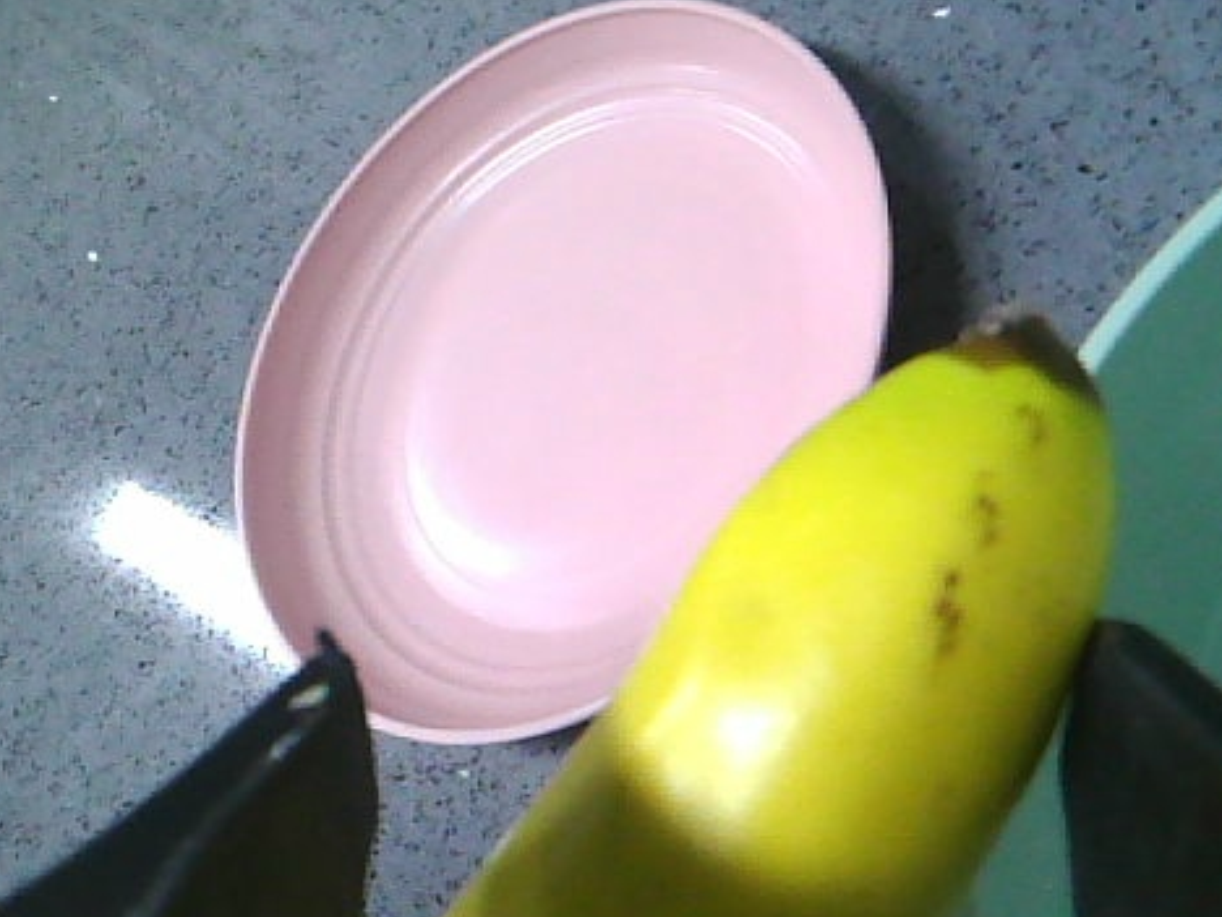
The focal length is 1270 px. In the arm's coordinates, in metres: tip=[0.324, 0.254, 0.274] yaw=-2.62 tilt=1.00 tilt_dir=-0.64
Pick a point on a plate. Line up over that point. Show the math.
Plate: at (601, 340)
Spot straight below the gripper: (694, 735)
Offset right in the picture ≈ -0.108 m
Offset up in the picture ≈ 0.151 m
Picture right, in the arm's axes = (cos(yaw), sin(yaw)) = (cos(-2.62), sin(-2.62)) = (-0.867, -0.498)
Picture up, in the arm's axes = (-sin(yaw), cos(yaw)) = (0.498, -0.867)
Move = offset right × picture right + offset up × picture up = -0.108 × (-0.867, -0.498) + 0.151 × (0.498, -0.867) = (0.169, -0.077) m
New position = tip + move = (0.324, 0.254) + (0.169, -0.077) = (0.493, 0.177) m
Length of the move = √(0.169² + (-0.077)²) = 0.186 m
Already lined up (within 0.02 m)? 0.186 ≥ 0.02, so no
